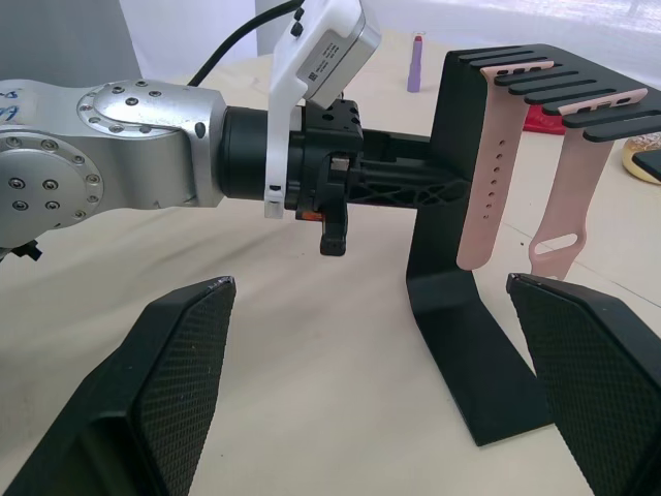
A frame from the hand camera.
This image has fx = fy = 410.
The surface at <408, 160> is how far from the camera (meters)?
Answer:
~0.222 meters
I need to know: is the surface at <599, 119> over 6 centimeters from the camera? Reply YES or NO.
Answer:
YES
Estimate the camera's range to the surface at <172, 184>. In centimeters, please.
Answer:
~20.0 centimeters
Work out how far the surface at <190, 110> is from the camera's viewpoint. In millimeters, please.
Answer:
~191 millimeters
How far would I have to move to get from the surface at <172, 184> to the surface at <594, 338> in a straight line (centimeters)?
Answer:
~18.5 centimeters
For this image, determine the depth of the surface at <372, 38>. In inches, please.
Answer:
~6.5 inches
